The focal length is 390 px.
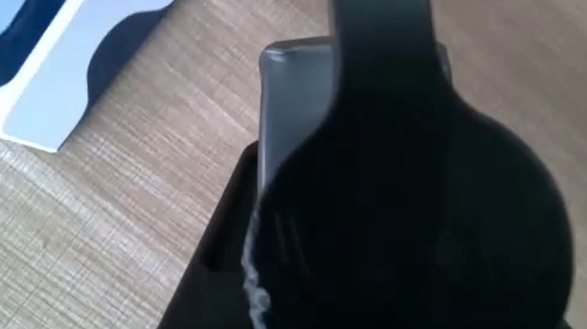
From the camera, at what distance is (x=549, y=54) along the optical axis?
0.232m

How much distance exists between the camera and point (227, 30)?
204 millimetres

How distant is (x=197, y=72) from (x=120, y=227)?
3.44 inches

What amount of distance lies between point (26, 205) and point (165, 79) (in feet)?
0.297

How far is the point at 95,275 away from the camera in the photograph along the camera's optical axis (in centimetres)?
19.3

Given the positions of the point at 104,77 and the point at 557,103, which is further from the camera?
the point at 557,103

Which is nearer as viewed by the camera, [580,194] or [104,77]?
[104,77]

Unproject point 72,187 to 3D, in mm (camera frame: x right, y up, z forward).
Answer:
(-108, -11, 192)

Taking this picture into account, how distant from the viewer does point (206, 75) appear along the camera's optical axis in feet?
0.664

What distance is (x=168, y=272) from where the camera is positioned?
0.649 feet

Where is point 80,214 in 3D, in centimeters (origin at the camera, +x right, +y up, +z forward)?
(-10.5, -2.5, 19.3)

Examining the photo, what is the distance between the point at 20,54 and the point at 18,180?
0.078 metres

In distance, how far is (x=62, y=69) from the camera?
0.493 feet

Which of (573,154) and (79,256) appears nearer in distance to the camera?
(79,256)

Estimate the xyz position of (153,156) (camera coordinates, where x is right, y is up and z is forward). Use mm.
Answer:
(-70, 4, 198)

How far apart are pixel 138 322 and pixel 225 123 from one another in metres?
0.110

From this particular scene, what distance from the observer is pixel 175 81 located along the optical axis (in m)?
0.200

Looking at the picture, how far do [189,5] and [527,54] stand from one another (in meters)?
0.194

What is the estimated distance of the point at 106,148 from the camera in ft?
0.639

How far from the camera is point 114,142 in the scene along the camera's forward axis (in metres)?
0.195
